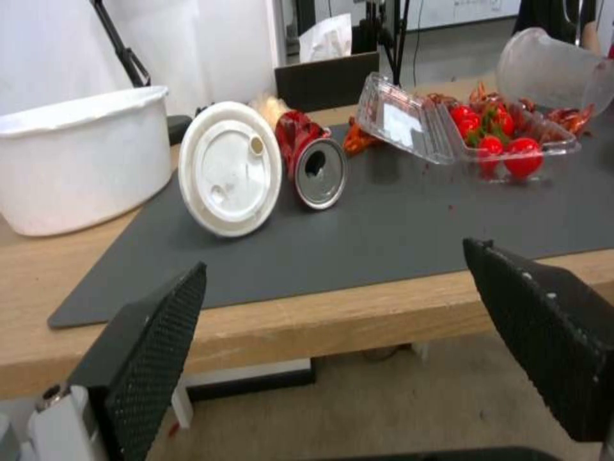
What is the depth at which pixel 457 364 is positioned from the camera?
113.4 centimetres

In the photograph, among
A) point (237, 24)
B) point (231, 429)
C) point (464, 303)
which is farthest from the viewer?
point (231, 429)

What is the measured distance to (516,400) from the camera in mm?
1012

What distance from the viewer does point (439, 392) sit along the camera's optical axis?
1.06 meters

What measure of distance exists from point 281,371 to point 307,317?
39.43 inches

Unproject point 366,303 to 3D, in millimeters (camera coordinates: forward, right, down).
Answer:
(198, 39, 32)

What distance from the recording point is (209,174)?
260 mm

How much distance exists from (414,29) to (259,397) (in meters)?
2.29

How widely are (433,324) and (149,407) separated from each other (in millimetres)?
164

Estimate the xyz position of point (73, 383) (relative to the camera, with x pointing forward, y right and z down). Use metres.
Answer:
(0.064, -0.048, 0.023)

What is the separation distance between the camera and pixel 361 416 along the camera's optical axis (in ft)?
3.36

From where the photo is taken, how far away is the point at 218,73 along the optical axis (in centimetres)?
72.4

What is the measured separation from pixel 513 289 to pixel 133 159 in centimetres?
38.0

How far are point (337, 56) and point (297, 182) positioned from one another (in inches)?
19.41

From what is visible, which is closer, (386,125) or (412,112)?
(386,125)

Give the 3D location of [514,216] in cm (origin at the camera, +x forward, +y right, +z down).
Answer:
(25.8, 17.6, -1.2)

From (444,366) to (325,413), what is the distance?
0.46 metres

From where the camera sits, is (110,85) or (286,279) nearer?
(286,279)

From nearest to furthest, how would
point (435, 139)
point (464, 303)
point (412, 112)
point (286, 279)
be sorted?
1. point (464, 303)
2. point (286, 279)
3. point (435, 139)
4. point (412, 112)

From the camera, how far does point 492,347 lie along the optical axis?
3.846ft

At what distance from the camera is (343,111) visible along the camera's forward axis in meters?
0.67

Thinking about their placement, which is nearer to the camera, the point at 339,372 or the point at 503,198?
the point at 503,198

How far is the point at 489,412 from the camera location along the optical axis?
0.99 m
